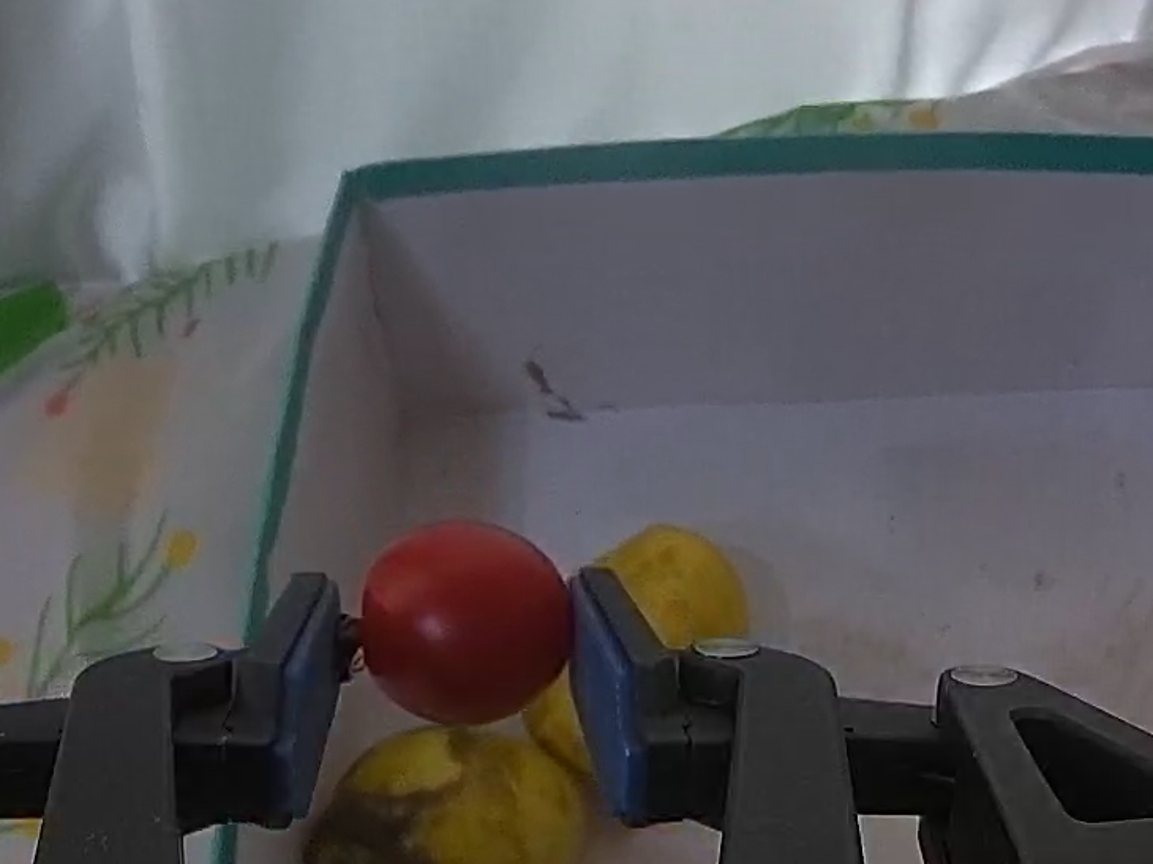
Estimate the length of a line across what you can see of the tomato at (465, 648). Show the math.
Actual size: about 2.5 cm
Edge pixels: (465, 520), (465, 724)
Size in pixels = 724 - 520 = 204 px
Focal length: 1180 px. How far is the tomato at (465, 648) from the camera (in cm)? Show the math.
Depth = focal length * actual size / size in pixels = 1180 * 2.5 / 204 = 14.5 cm
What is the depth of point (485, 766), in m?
0.26
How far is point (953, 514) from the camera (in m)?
0.35
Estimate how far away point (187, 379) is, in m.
0.43
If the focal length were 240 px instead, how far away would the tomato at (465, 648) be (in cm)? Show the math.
Depth = focal length * actual size / size in pixels = 240 * 2.5 / 204 = 2.9 cm
